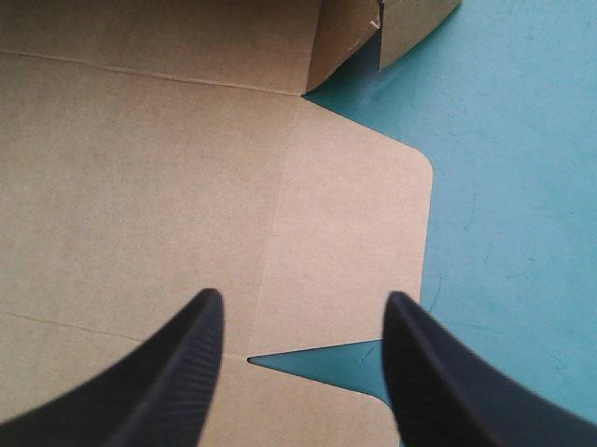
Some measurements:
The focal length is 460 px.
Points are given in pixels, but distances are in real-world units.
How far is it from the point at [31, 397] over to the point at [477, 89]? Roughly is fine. about 35 cm
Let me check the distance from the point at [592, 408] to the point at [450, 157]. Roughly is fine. about 17 cm
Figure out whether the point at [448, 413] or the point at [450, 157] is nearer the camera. the point at [448, 413]
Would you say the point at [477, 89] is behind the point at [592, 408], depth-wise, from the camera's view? yes
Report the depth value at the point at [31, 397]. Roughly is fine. about 28 cm
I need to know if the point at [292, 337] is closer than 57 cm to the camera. yes
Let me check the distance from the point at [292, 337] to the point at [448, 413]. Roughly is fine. about 21 cm
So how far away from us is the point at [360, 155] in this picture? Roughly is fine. about 31 cm
